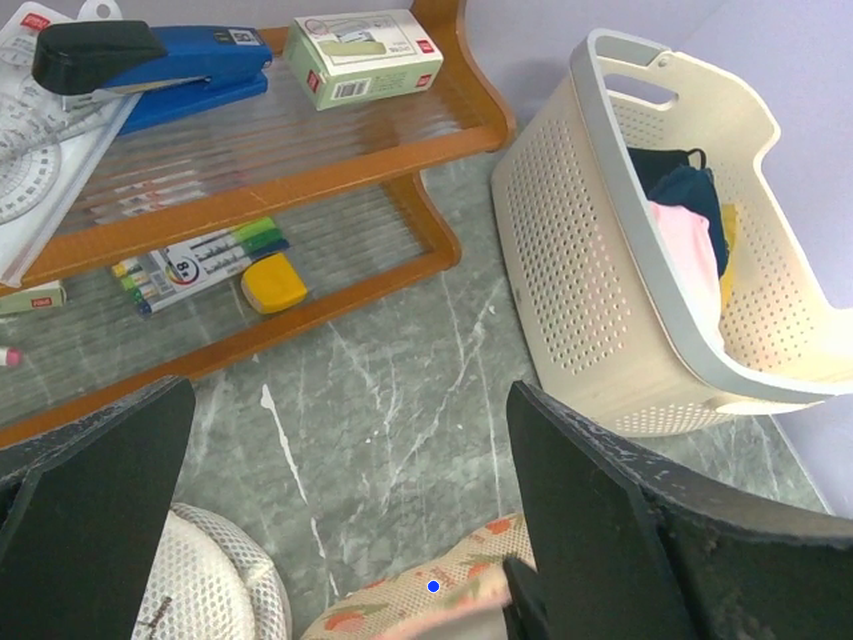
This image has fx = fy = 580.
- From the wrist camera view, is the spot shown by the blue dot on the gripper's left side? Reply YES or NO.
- NO
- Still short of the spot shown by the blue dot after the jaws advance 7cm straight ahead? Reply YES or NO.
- NO
